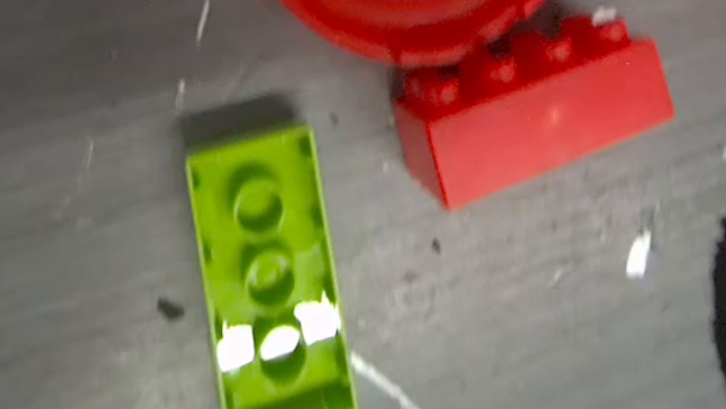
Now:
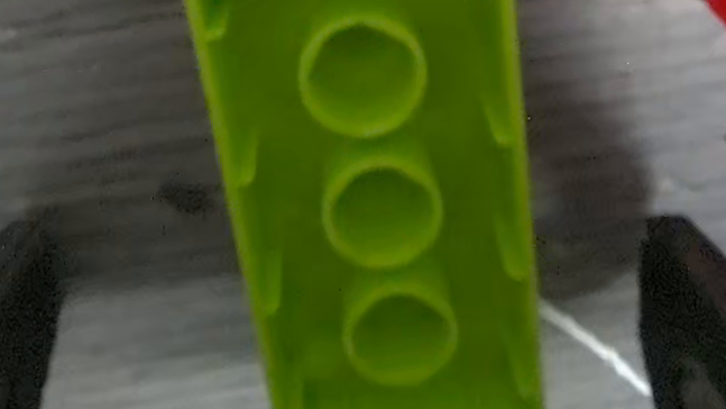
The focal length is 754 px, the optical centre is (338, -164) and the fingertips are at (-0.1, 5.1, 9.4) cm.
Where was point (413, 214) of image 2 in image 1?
[286, 282]
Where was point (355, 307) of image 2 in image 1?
[261, 344]
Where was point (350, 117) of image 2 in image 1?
[255, 230]
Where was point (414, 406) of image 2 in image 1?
[292, 406]
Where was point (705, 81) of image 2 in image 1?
[416, 214]
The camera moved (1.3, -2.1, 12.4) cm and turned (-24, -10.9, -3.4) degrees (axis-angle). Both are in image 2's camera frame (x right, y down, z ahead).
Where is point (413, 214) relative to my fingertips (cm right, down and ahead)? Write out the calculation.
Match in image 1: (286, 282)
Lens distortion: small, but non-square pixels can throw off triangulation
Depth: about 8.4 cm
Right of the camera: about 0.8 cm
Down from the camera: about 3.9 cm
Offset = (right, down, depth) - fingertips = (0.8, 3.9, 8.4) - (-0.1, 5.1, 9.4) = (0.9, -1.2, -1.0) cm
Between the fingers? maybe
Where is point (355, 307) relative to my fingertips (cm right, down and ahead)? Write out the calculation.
Match in image 1: (261, 344)
Lens distortion: small, but non-square pixels can throw off triangulation
Depth: about 8.6 cm
Right of the camera: about 0.2 cm
Down from the camera: about 5.0 cm
Offset = (right, down, depth) - fingertips = (0.2, 5.0, 8.6) - (-0.1, 5.1, 9.4) = (0.3, -0.1, -0.8) cm
Between the fingers? yes
